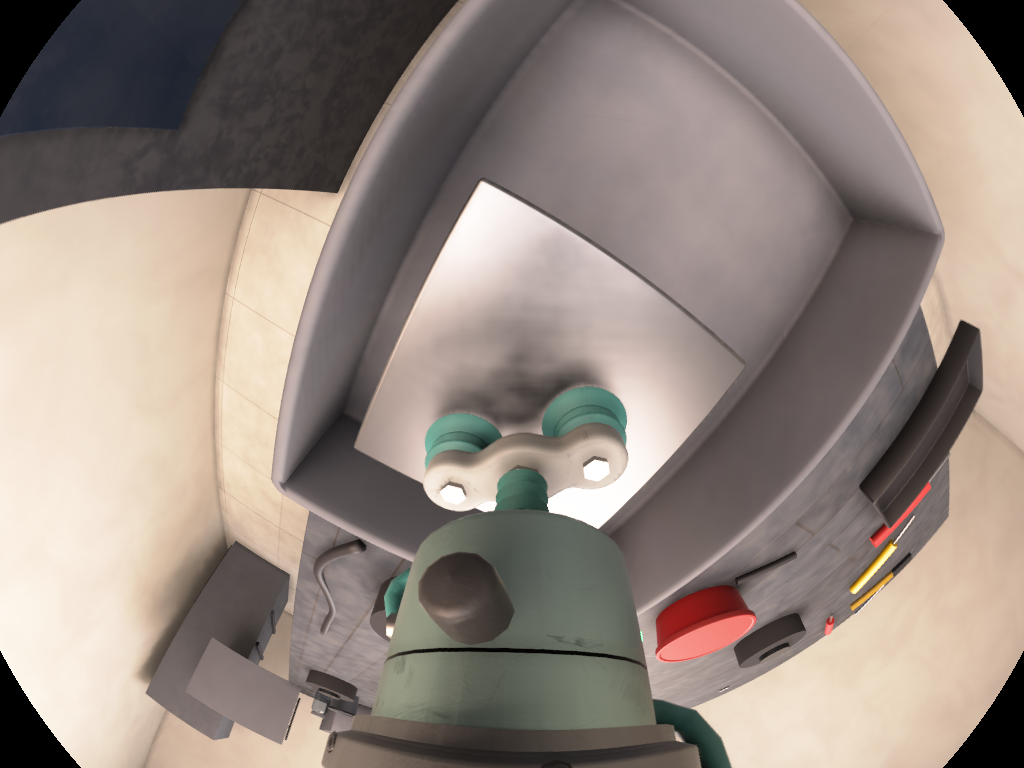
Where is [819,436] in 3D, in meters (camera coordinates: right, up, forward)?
(0.185, -0.032, 0.150)

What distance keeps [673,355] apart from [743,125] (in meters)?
0.189

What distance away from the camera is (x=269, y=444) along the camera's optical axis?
124.1 centimetres

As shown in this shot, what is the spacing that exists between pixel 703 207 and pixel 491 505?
0.698ft

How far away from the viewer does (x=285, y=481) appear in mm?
173

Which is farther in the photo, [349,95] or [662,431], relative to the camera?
[349,95]

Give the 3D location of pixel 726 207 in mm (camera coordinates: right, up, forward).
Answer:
(139, 114, 175)

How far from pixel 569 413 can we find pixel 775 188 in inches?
8.70

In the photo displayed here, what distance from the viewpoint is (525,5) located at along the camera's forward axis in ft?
0.289

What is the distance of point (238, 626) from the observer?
48.72 inches

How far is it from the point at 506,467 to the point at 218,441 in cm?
187.0

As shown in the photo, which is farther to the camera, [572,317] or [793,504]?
[793,504]

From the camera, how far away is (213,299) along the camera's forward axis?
89.8 cm

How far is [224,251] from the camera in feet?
2.744

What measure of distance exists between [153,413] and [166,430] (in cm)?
14.0

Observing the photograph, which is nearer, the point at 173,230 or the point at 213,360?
the point at 173,230

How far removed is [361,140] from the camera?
74.6 cm

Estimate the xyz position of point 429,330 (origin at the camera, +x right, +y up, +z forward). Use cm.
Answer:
(-2.8, 1.8, 11.5)

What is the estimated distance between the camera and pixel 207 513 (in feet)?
4.429

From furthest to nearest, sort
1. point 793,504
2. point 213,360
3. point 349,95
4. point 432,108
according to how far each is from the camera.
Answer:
point 213,360, point 349,95, point 793,504, point 432,108

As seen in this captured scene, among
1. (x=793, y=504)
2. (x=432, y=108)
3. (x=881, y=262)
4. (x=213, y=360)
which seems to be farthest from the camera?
(x=213, y=360)

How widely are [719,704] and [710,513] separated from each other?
3.345 metres

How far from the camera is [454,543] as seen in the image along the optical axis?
60 millimetres
